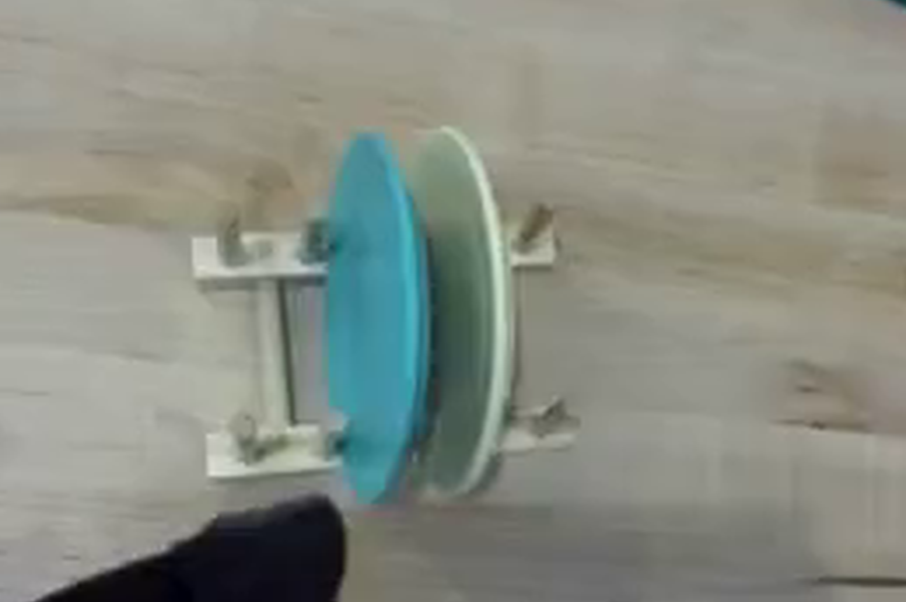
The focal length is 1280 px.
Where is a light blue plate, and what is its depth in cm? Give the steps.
Location: (379, 260)
Opposite edges: (377, 138), (377, 498)
Span in the image = 498 − 138 = 360 px
Real span ≈ 10.5 cm
Depth = focal length × real span ÷ span in the image = 1280 × 10.5 ÷ 360 = 37.3 cm
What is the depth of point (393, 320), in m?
0.360
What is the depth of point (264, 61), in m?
0.464
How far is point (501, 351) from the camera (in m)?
0.355
